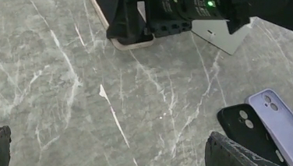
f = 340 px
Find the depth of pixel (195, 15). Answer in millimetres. 404mm.
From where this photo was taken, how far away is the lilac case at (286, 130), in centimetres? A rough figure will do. 58cm.
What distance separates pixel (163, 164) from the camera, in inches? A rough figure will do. 18in.
